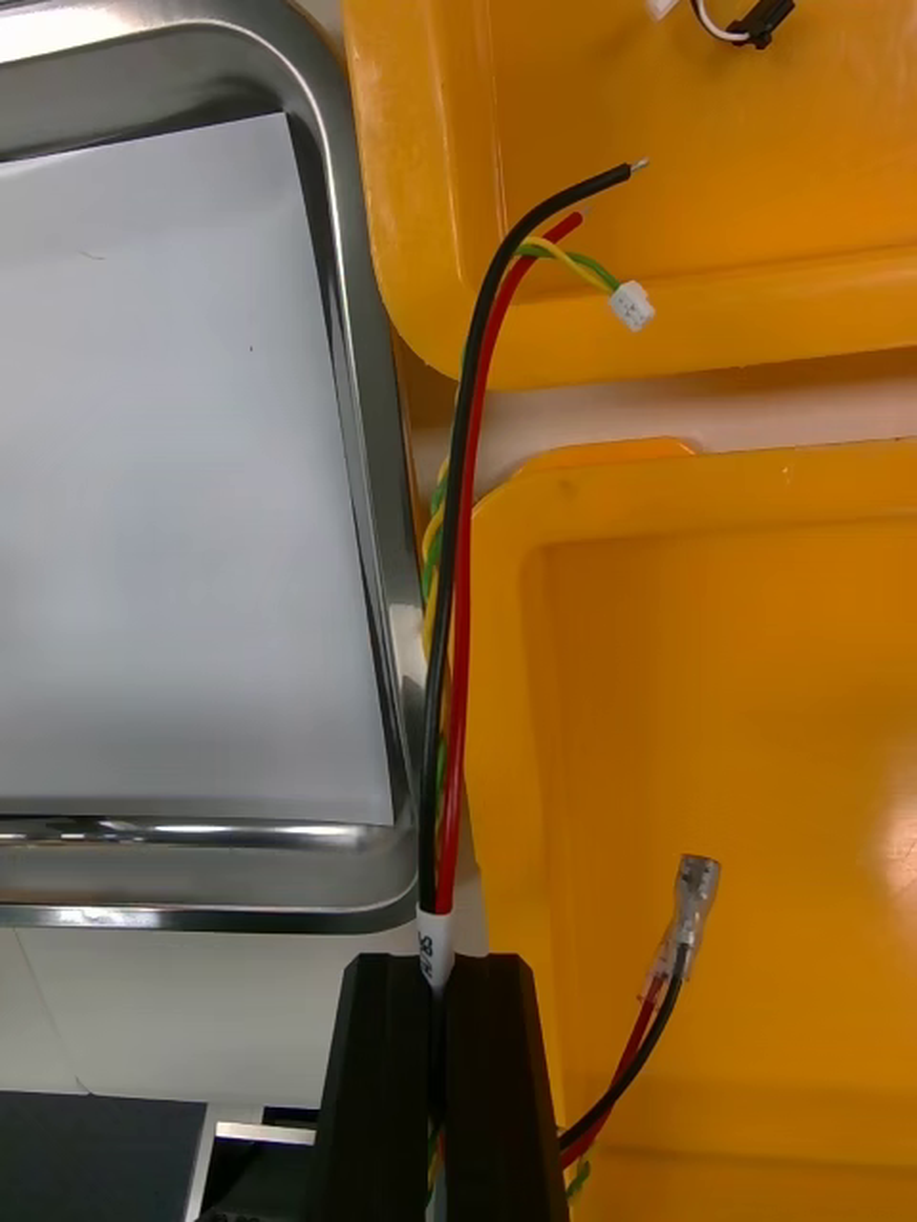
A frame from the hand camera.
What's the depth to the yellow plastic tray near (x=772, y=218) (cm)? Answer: ~18.1cm
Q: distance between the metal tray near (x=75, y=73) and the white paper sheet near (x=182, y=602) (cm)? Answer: ~14.0cm
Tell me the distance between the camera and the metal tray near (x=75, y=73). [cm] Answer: ~17.1cm
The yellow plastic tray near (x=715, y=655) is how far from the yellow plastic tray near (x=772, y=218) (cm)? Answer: ~11.7cm
